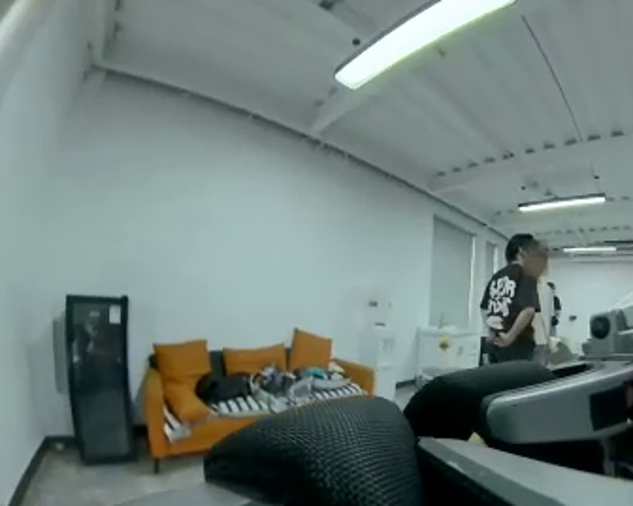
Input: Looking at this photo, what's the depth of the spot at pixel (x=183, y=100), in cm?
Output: 274 cm.
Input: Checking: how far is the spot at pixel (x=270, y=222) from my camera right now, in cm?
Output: 309 cm.
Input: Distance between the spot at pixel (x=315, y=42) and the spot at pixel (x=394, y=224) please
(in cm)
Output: 258 cm.
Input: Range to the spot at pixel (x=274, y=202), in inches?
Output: 123 in.
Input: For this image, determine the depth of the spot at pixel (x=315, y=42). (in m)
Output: 2.23 m.
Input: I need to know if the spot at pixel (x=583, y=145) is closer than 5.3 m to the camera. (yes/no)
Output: Yes.
